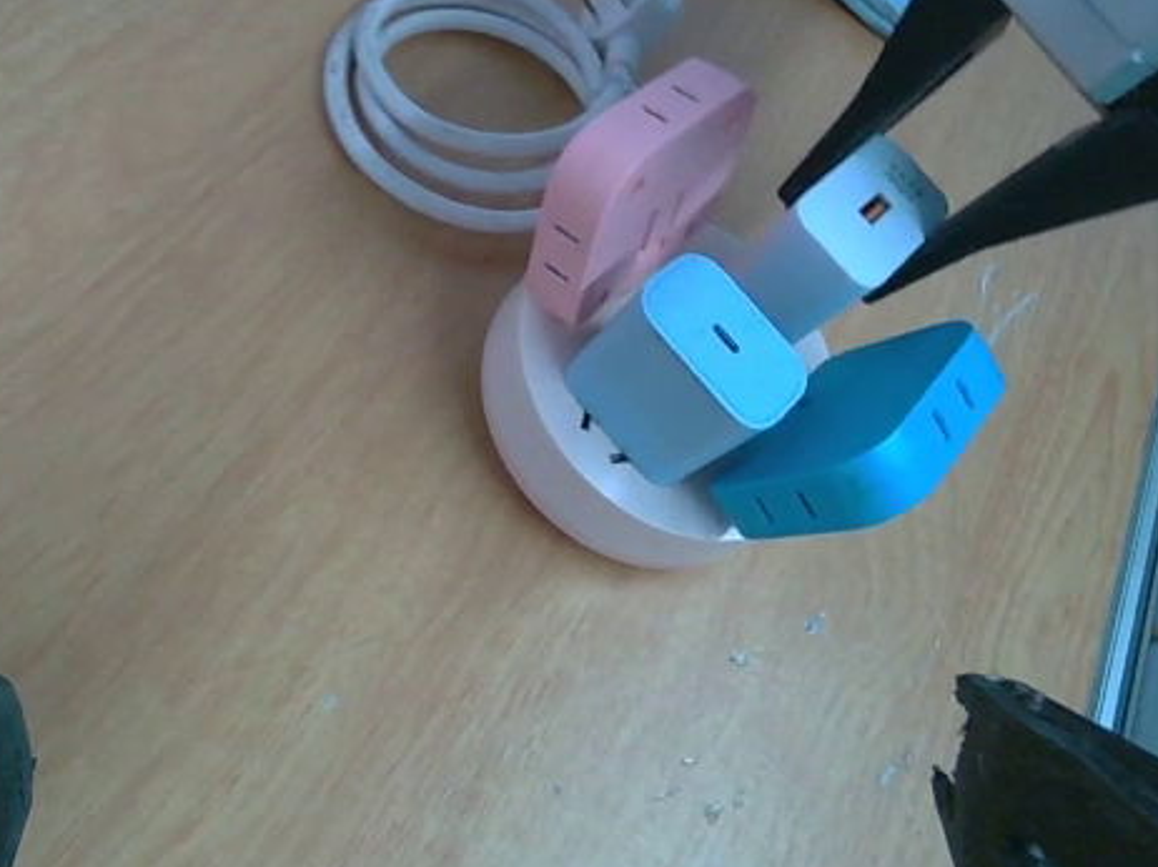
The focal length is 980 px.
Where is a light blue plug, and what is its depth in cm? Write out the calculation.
Pixel: (688, 374)
Edges: (612, 438), (757, 311)
Span in the image = √((757 - 612)² + (438 - 311)²) = 193 px
True span ≈ 4.5 cm
Depth = focal length × true span / span in the image = 980 × 4.5 / 193 = 22.8 cm
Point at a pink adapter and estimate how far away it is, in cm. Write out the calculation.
Pixel: (642, 174)
Edges: (529, 290), (738, 81)
Span in the image = √((738 - 529)² + (290 - 81)²) = 296 px
True span ≈ 7.1 cm
Depth = focal length × true span / span in the image = 980 × 7.1 / 296 = 23.5 cm
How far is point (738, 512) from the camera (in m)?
0.236
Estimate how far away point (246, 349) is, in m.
0.270
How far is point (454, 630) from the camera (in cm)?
25.6
